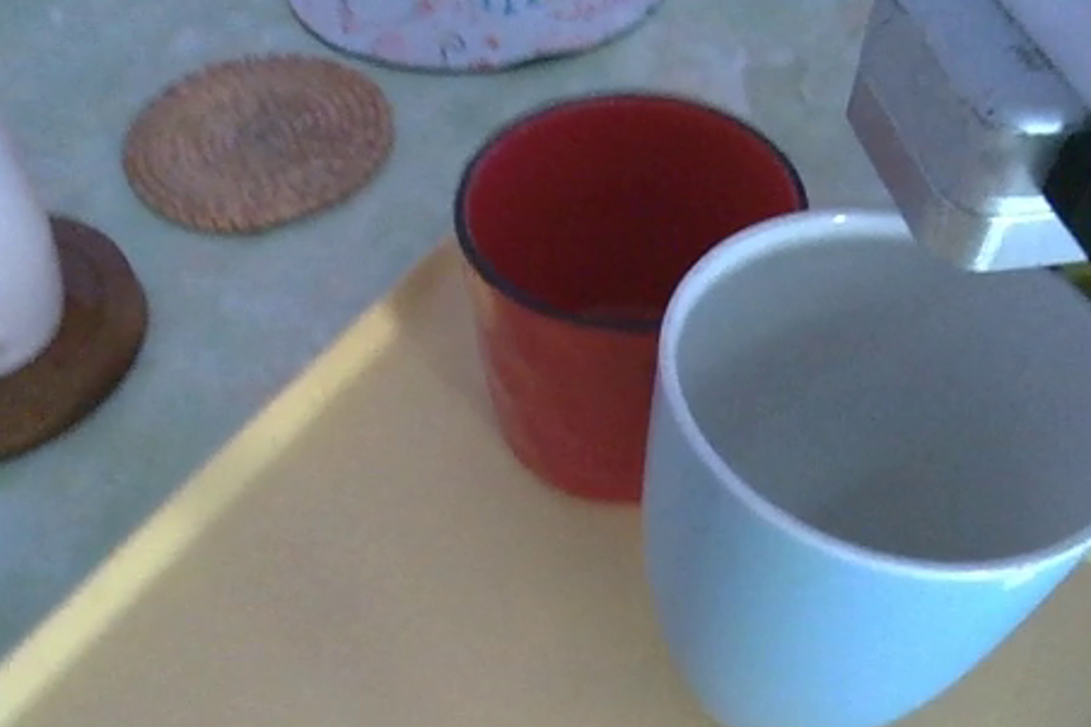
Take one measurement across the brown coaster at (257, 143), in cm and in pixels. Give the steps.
Actual size ~ 10.6 cm
Opposite edges: (132, 182), (384, 98)
Size in pixels = sqrt((384 - 132)**2 + (182 - 98)**2) = 266 px
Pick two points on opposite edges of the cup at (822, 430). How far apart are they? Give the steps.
Actual size ~ 8.4 cm
Opposite edges: (681, 289), (1017, 625)
Size in pixels = sqrt((1017 - 681)**2 + (625 - 289)**2) = 475 px
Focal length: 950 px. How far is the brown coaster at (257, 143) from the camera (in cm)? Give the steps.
Depth = focal length * actual size / size in pixels = 950 * 10.6 / 266 = 37.9 cm
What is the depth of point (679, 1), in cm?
43.9
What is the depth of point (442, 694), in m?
0.259
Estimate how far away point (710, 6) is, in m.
0.436
